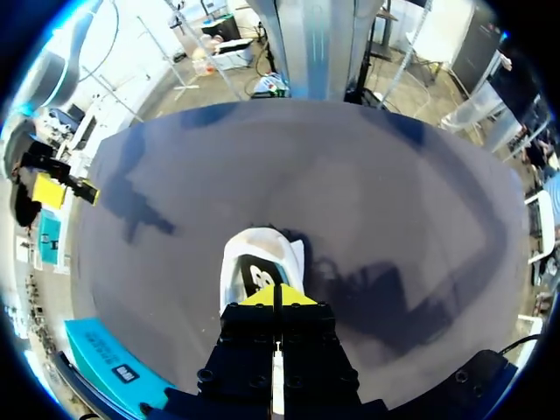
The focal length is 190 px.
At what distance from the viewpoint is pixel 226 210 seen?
28.9 centimetres

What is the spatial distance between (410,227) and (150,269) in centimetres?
47.0

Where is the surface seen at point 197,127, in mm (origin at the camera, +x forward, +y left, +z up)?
(349, 179, 192)

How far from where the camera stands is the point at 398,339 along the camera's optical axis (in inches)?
7.76

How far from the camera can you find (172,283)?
10.76 inches

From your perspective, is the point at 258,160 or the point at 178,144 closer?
the point at 258,160

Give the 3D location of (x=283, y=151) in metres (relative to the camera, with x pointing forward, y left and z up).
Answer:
(0.298, -0.008, 0.105)

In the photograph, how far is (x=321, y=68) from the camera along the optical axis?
1.497 feet

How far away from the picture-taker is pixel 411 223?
239mm

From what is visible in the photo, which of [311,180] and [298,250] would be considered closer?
[298,250]

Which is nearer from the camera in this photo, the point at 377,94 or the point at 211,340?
the point at 211,340

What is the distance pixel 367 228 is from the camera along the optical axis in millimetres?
249

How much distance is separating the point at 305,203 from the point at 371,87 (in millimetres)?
1638

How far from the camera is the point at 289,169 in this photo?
28.9 cm

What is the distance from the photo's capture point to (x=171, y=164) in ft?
1.097

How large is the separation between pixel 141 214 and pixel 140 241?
0.059 metres

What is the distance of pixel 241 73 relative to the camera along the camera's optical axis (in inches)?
57.50

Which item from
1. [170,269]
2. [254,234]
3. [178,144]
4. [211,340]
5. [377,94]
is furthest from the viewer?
[377,94]

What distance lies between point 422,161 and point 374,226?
17.0 cm

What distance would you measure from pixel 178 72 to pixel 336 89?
100.27 inches

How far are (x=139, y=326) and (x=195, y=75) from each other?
97.02 inches

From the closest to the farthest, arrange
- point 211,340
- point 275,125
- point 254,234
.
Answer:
point 254,234 < point 211,340 < point 275,125

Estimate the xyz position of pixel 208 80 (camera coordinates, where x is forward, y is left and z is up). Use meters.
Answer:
(1.524, 0.762, 1.467)
